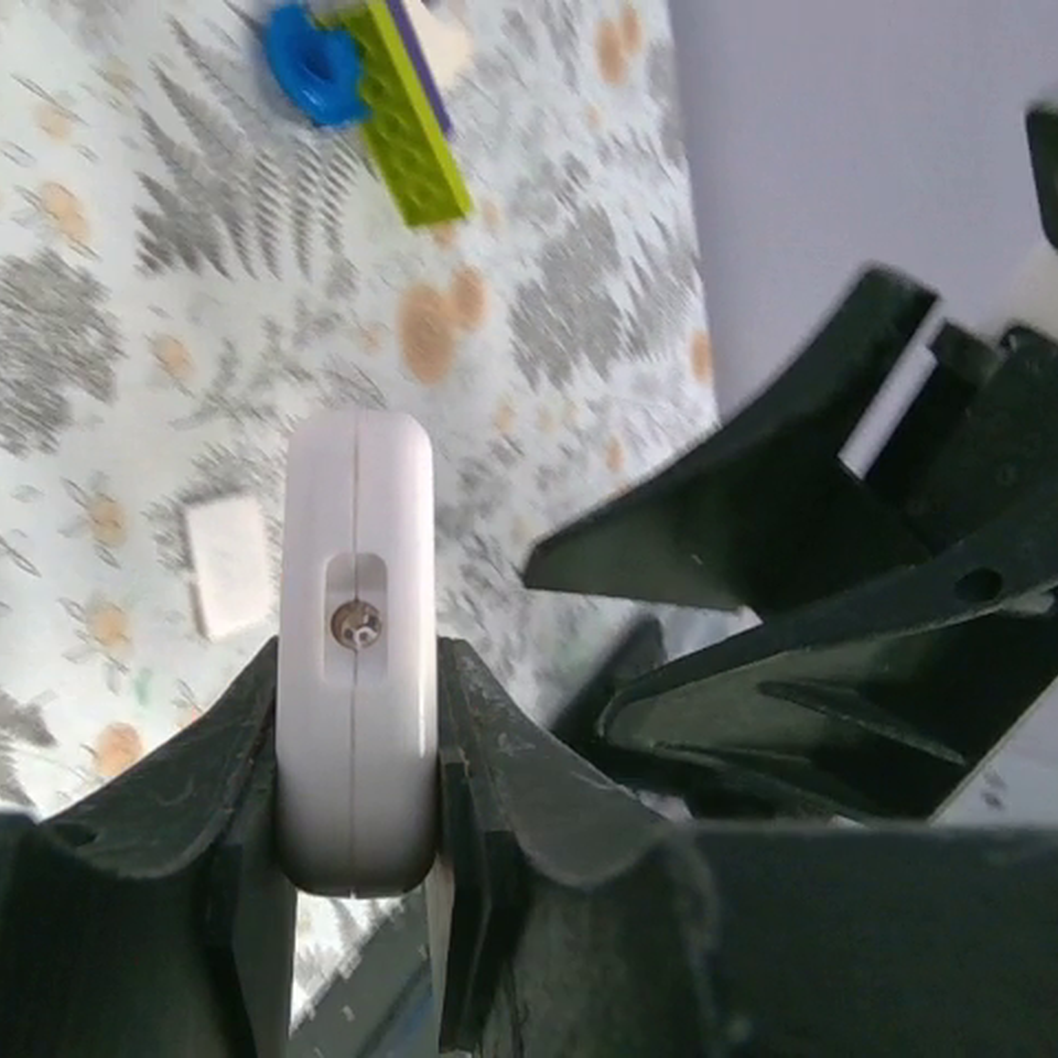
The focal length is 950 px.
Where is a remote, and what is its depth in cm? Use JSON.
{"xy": [355, 554], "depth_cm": 10.3}
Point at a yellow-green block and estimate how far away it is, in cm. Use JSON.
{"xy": [404, 115], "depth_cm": 38.6}
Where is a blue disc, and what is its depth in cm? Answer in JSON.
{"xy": [311, 62], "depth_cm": 36.0}
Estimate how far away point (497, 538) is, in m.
0.50
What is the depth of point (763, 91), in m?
0.67
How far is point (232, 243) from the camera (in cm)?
34.6
